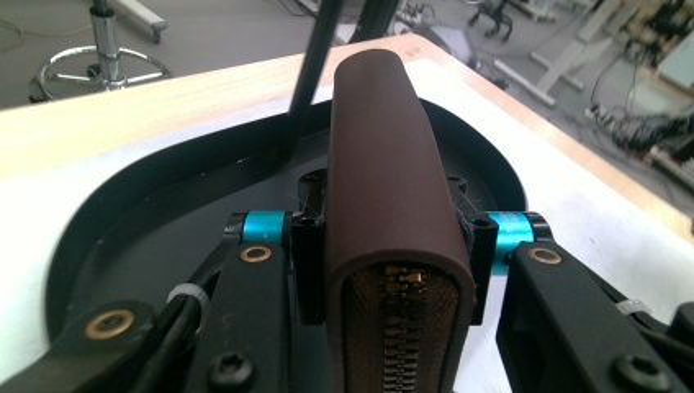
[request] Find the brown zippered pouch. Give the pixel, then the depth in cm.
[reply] (393, 189), 8.2 cm
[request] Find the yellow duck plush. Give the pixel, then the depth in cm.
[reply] Not in view.
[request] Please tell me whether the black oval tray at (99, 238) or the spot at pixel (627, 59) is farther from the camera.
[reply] The spot at pixel (627, 59).
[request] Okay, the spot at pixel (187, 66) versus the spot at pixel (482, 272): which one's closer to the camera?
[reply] The spot at pixel (482, 272).
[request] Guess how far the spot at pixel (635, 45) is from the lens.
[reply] 297.1 cm.
